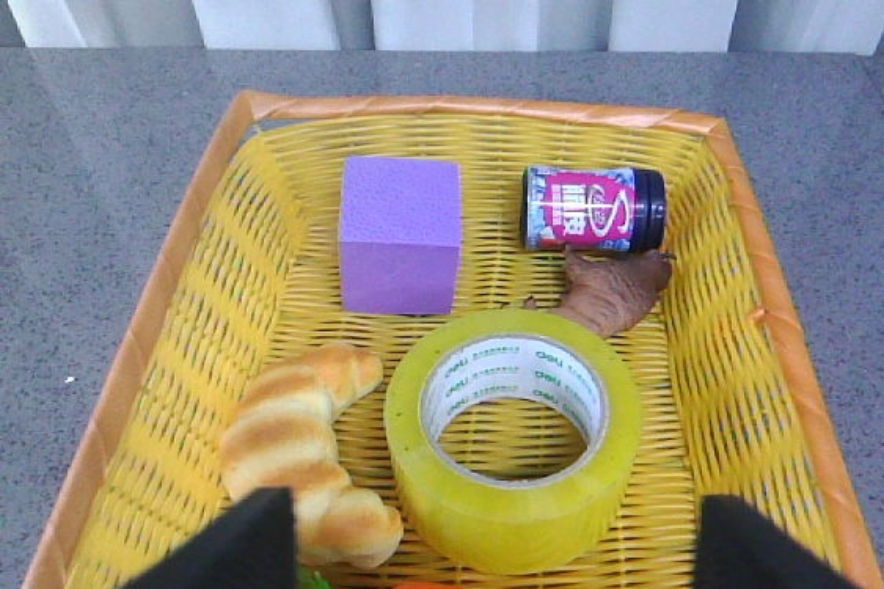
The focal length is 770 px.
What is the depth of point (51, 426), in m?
0.383
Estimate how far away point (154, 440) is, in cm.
31.8
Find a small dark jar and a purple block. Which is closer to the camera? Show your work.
Small dark jar: pixel (595, 209), depth: about 43.0 cm
Purple block: pixel (401, 236), depth: about 38.1 cm
Depths: 38.1 < 43.0
Closer: purple block
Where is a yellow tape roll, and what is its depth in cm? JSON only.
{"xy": [514, 435], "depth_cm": 38.6}
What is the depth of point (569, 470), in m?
0.313
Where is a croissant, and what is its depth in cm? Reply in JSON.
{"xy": [300, 448], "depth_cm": 32.8}
